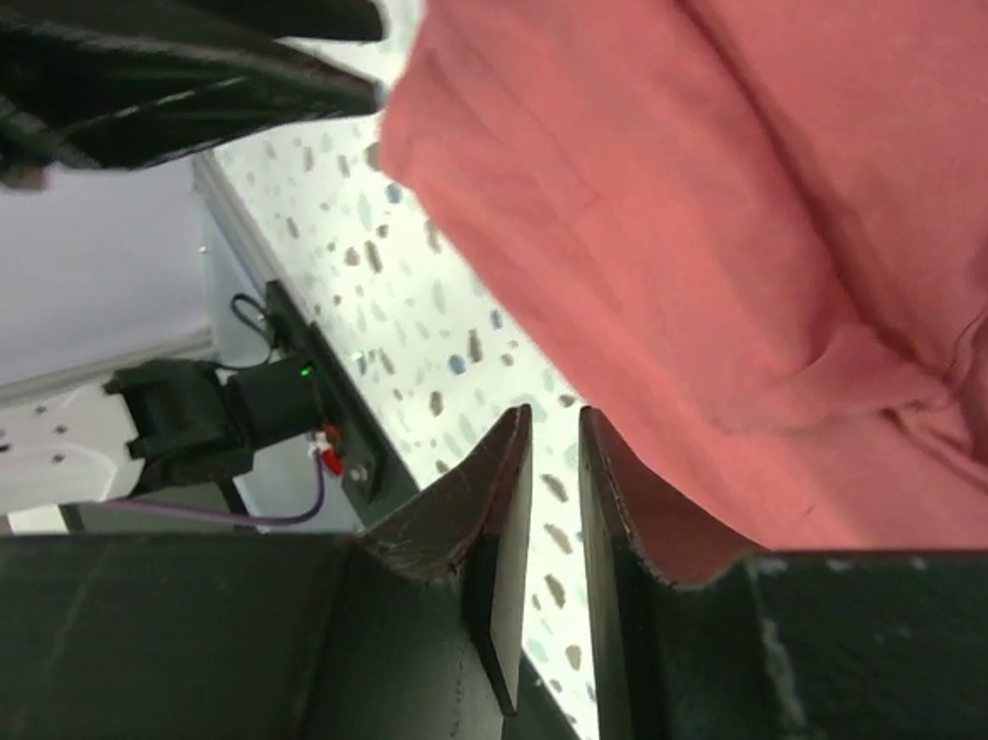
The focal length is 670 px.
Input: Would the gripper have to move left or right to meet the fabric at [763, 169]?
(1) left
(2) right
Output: 2
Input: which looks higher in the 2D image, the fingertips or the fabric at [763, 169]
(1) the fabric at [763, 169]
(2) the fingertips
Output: 1
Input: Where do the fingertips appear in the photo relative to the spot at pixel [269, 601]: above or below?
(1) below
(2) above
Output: 2
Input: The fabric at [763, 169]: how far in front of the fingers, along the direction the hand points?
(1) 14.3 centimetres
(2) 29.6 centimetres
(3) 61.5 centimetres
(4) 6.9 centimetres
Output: 4
